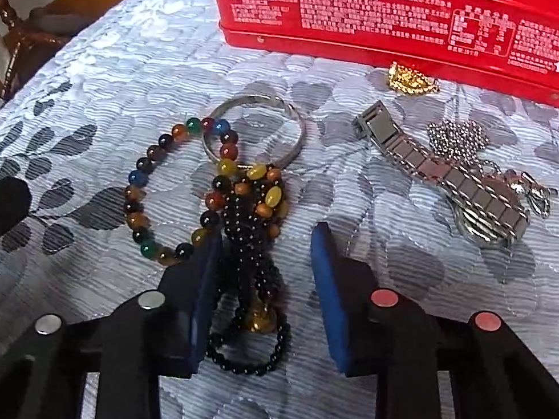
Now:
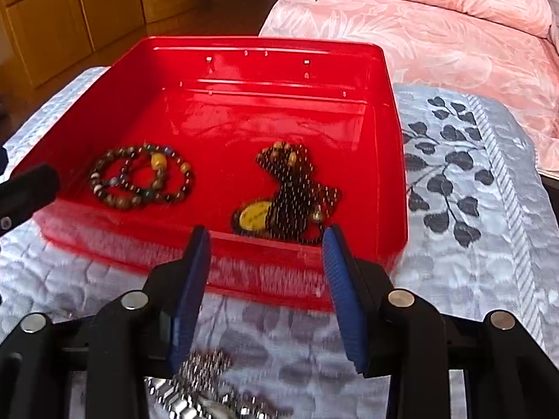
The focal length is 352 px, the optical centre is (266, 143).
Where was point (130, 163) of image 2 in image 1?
out of view
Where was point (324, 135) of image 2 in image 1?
out of view
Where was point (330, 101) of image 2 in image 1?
out of view
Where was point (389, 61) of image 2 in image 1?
out of view
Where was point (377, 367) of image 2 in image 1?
on the gripper
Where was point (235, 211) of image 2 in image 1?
hidden
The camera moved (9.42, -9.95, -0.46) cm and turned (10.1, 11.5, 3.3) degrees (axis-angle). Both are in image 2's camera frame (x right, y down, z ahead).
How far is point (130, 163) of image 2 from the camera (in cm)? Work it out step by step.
Match in image 1: out of view, so can't triangulate
Depth by eye ≈ 28.3 cm
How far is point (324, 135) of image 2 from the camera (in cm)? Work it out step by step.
Match in image 1: out of view, so can't triangulate
Depth by eye ≈ 31.3 cm
